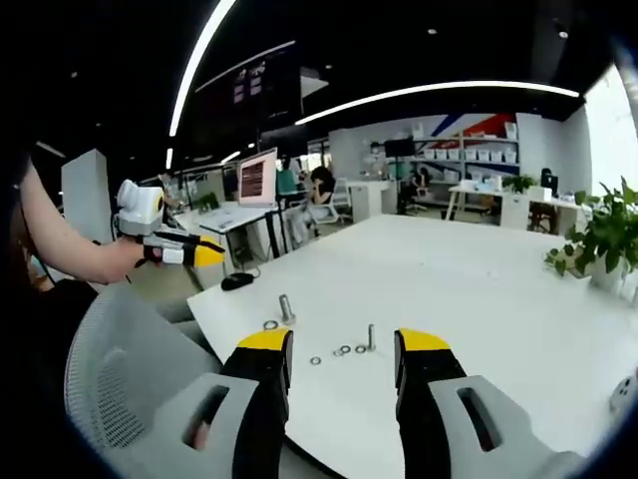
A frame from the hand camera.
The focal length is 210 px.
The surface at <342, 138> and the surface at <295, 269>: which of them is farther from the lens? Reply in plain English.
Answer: Of the surface at <342, 138> and the surface at <295, 269>, the one with the larger depth is the surface at <342, 138>.
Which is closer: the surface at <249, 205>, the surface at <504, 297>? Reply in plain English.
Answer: Between the surface at <249, 205> and the surface at <504, 297>, the one that comes first in depth is the surface at <504, 297>.
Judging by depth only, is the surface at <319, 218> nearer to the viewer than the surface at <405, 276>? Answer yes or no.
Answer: no
